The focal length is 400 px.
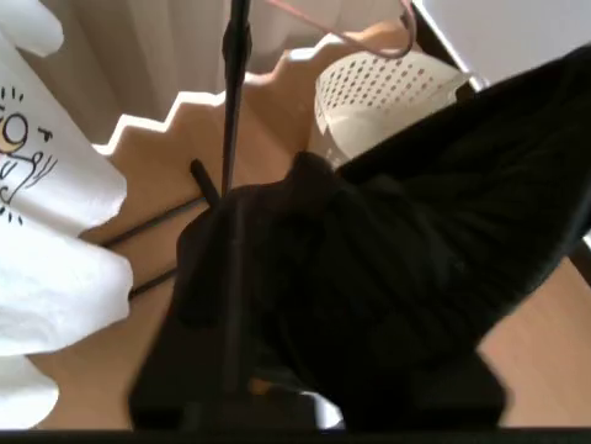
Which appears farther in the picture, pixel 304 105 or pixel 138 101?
pixel 304 105

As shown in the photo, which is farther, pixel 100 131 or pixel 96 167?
pixel 100 131

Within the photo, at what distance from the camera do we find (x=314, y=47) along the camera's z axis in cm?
136.0

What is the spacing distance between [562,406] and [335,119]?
1107 millimetres

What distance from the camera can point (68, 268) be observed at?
0.533 metres

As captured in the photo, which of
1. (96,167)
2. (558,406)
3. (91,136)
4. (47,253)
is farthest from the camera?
(558,406)

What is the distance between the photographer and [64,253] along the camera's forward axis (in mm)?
516

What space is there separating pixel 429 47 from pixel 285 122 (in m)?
0.609

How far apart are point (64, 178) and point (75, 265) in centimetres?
13.0

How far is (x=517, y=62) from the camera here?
1249mm

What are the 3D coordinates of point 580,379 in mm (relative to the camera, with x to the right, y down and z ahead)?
(862, 479, 1295)

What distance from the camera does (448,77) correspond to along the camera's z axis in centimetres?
113.0

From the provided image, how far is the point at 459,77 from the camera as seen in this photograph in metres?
1.101

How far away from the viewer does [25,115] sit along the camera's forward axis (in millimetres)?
433

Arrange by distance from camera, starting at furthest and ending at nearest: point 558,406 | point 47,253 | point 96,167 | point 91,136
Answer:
point 558,406, point 91,136, point 96,167, point 47,253

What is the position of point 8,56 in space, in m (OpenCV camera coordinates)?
(-0.304, -0.175, 0.397)

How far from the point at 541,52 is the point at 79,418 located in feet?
5.215

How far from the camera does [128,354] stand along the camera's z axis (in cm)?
104.7

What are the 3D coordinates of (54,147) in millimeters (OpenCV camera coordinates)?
(-320, -99, 506)

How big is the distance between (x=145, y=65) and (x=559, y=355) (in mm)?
1452

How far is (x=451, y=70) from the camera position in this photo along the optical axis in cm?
111.4

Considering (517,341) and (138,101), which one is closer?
(138,101)

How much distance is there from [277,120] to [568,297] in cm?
110.0
